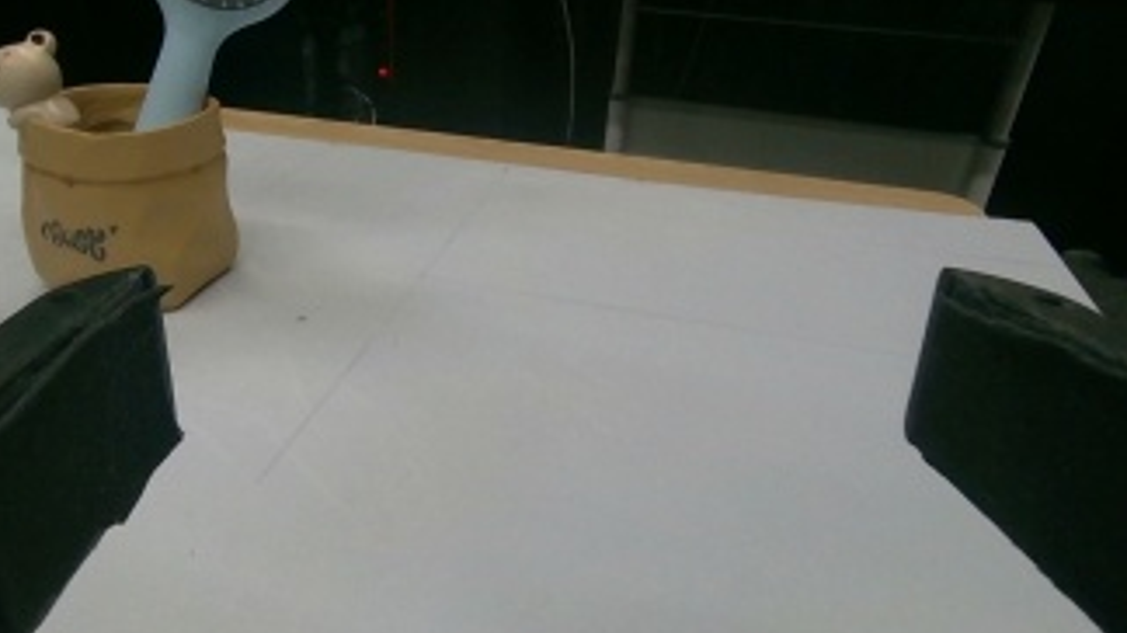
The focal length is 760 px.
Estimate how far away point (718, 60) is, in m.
1.63
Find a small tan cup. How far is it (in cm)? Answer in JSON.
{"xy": [126, 203], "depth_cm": 28.7}
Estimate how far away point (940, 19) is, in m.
1.46
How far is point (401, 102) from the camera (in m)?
2.04
